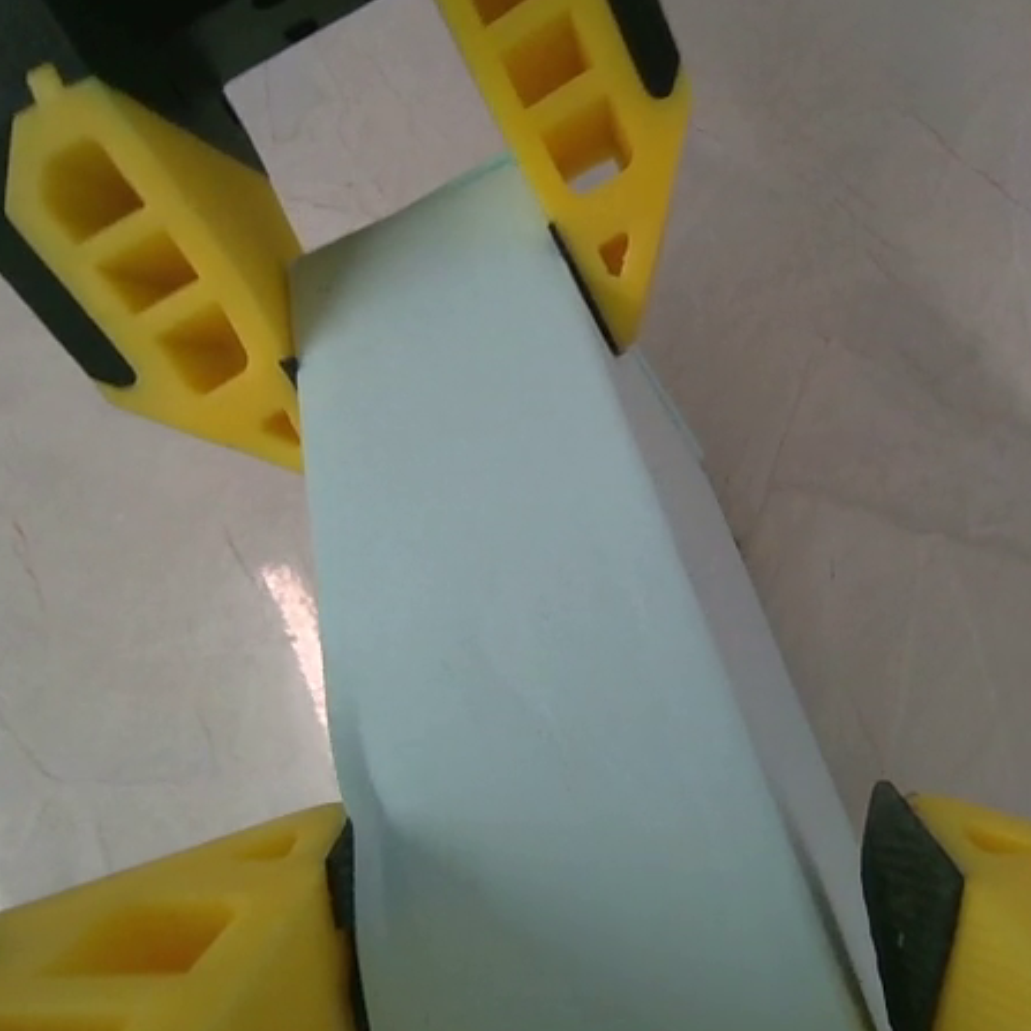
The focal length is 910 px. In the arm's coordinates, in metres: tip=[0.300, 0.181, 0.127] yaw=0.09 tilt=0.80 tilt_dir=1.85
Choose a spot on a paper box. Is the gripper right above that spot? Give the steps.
Paper box: at (520, 688)
Going straight down, the gripper lands at: (635, 847)
Error right in the image ≈ -0.011 m
Error up in the image ≈ 0.016 m
Image right, in the arm's axes = (cos(yaw), sin(yaw)) = (cos(0.09), sin(0.09)) = (0.996, 0.090)
Image up, in the arm's axes = (-sin(yaw), cos(yaw)) = (-0.090, 0.996)
Move = error right × image right + error up × image up = -0.011 × (0.996, 0.090) + 0.016 × (-0.090, 0.996) = (-0.012, 0.015) m
New position = tip + move = (0.300, 0.181) + (-0.012, 0.015) = (0.288, 0.196) m
Distance to move = √((-0.012)² + 0.015²) = 0.019 m
Lined up (within 0.02 m)? 0.019 < 0.02, so yes
